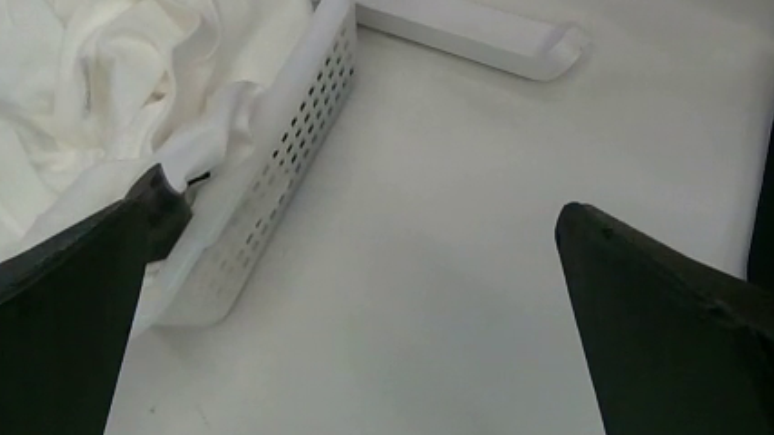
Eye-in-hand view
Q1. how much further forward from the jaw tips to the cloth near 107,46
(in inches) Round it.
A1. Along the tool axis, the cloth near 107,46 sits beyond the tool tip by 7 in.

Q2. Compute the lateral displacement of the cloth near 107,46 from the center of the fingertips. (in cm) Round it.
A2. The side-to-side move that centers the gripper on the cloth near 107,46 is 13 cm left.

